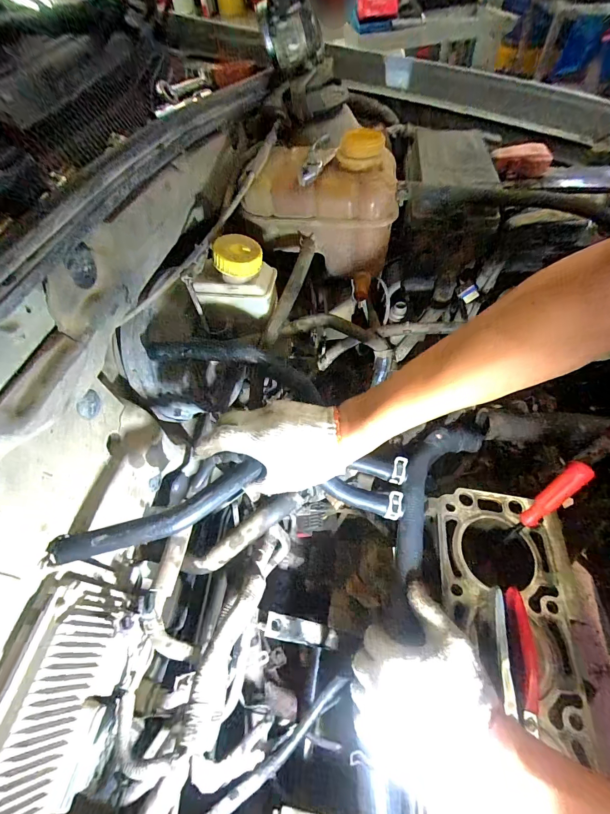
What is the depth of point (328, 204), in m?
0.400
